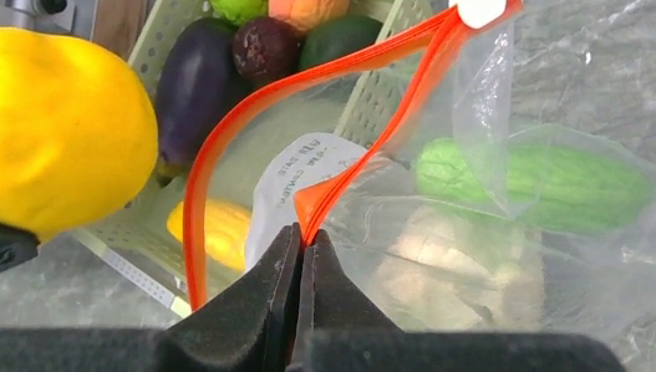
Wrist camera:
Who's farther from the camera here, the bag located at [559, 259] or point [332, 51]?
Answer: point [332, 51]
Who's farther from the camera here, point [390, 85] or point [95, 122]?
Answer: point [390, 85]
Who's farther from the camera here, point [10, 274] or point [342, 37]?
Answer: point [10, 274]
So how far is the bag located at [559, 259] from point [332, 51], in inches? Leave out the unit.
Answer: 8.2
